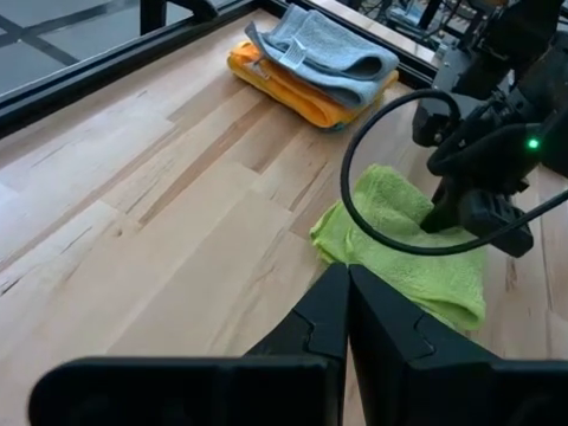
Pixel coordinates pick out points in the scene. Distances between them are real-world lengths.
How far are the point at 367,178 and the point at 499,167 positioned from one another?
0.117 metres

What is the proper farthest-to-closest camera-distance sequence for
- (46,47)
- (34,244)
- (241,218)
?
(46,47), (241,218), (34,244)

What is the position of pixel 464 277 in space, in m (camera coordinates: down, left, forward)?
(0.056, -0.157, 0.320)

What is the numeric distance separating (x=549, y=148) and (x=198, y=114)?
1.071 ft

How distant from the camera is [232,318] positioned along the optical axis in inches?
11.06

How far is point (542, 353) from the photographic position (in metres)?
0.325

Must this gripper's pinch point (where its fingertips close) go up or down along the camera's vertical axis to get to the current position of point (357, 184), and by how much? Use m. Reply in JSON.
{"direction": "up", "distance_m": 0.048}

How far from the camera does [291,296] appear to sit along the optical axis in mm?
304

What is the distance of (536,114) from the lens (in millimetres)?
254

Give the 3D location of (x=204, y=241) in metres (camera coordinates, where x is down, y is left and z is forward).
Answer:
(0.023, 0.064, 0.317)

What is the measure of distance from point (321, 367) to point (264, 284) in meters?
0.273

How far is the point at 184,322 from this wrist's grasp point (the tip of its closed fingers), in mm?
194

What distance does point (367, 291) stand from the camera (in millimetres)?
83

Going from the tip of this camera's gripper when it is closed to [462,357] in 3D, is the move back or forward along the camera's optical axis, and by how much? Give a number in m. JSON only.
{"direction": "back", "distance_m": 0.053}

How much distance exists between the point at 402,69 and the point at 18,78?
5.431 ft

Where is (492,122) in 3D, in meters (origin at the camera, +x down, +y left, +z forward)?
(-0.068, -0.157, 0.273)

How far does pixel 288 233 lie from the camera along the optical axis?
0.343m

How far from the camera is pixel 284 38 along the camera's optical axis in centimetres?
45.9

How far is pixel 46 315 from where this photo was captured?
254mm

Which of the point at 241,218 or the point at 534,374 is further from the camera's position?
the point at 241,218

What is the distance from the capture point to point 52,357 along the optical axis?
24.0 centimetres

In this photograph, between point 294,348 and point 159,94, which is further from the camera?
point 159,94

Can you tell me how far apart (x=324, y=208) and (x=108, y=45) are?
1.958 metres

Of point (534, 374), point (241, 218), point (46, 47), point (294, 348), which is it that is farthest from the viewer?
point (46, 47)

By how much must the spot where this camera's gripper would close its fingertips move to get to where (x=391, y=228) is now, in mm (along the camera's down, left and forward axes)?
(-5, -79, 237)

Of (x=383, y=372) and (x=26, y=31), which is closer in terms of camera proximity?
(x=383, y=372)

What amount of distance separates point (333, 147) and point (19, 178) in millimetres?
294
